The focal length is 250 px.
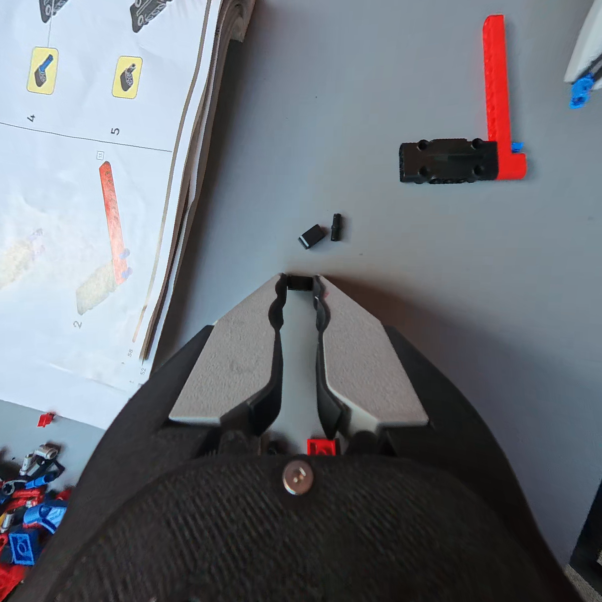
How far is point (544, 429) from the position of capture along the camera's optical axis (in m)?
0.149

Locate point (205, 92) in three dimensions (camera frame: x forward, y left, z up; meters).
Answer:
(0.136, 0.051, 0.112)

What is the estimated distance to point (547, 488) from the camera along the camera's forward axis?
148 mm

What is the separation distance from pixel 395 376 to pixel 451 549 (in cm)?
3.9

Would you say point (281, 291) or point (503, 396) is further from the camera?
point (503, 396)

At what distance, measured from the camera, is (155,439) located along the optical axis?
0.060m

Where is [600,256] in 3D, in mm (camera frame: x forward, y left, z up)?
(154, -183, 27)

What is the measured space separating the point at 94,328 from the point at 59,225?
0.063 m

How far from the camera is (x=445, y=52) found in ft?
0.529

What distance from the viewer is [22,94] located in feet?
0.472

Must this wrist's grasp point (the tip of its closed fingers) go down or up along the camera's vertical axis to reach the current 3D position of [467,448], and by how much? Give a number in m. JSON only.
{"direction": "down", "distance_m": 0.049}

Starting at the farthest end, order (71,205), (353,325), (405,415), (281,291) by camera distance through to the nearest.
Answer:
1. (71,205)
2. (281,291)
3. (353,325)
4. (405,415)

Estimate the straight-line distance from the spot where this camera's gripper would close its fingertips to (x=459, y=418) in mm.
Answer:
107

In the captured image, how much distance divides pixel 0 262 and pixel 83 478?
0.171 metres

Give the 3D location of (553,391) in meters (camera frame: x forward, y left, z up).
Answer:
(0.151, -0.151, -0.054)

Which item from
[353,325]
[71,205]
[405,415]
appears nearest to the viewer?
[405,415]

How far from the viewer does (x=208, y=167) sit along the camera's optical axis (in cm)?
15.9

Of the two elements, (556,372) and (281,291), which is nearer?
(281,291)

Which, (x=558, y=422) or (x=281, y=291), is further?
(x=558, y=422)

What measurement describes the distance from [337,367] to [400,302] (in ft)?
0.304

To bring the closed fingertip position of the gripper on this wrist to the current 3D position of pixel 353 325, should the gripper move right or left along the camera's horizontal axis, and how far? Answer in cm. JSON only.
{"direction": "right", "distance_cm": 2.0}

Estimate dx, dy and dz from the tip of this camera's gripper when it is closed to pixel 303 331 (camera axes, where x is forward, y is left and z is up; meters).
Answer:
(0.002, -0.002, -0.033)

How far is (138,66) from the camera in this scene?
0.135 metres

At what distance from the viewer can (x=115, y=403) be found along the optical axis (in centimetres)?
14.6

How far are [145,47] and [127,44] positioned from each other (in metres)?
0.011

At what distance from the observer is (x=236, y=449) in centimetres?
5.7

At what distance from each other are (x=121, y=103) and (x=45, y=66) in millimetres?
53
